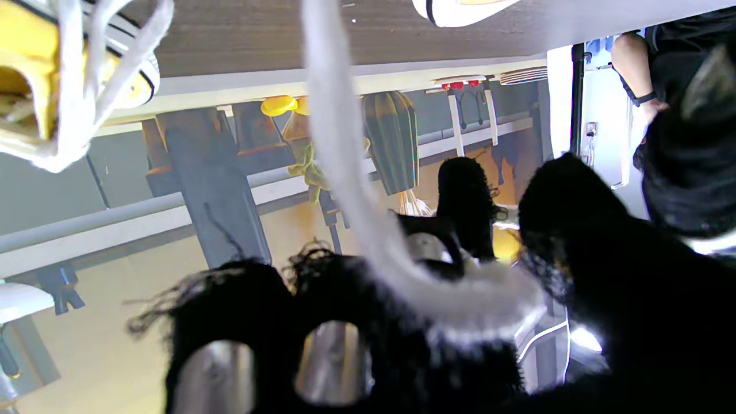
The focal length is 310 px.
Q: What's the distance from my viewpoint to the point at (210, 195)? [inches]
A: approx. 16.5 in
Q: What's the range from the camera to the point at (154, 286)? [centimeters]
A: approx. 39.6 cm
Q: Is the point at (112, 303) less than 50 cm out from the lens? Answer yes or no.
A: yes
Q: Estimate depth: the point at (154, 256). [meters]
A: approx. 0.393 m
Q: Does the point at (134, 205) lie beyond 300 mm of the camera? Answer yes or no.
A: yes
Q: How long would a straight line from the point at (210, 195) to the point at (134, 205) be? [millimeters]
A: approx. 85 mm
